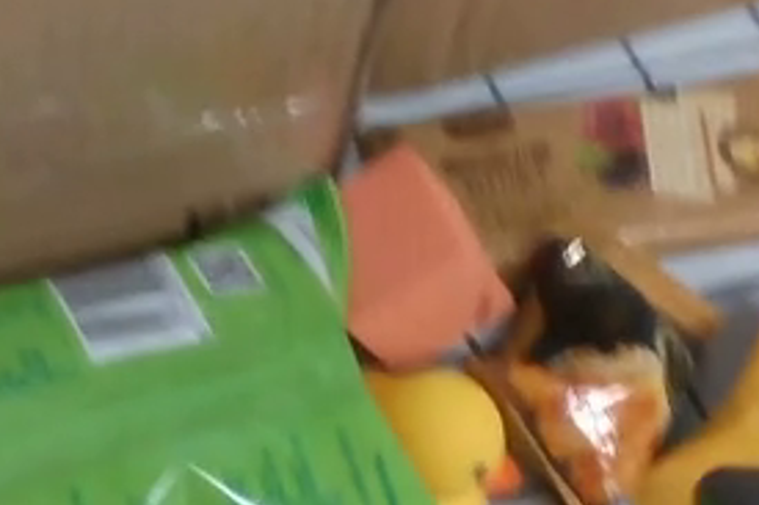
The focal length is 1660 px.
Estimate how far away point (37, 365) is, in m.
0.35
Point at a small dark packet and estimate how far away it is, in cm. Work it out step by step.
Location: (597, 360)
Opposite edges: (503, 350), (672, 425)
Apparent span = √((672 − 503)² + (425 − 350)²) = 185 px
True span ≈ 4.3 cm
Distance from the camera = focal length × true span / apparent span = 1660 × 4.3 / 185 = 38.6 cm
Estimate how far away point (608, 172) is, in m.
0.46
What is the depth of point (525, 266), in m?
0.43
